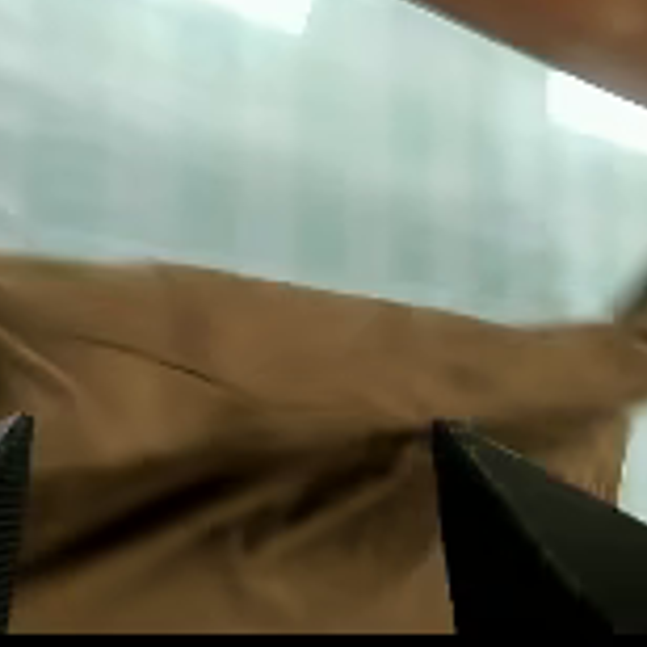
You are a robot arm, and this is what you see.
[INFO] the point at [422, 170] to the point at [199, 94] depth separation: 0.102m
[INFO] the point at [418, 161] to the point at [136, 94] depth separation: 0.126m
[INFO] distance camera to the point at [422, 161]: 0.558m
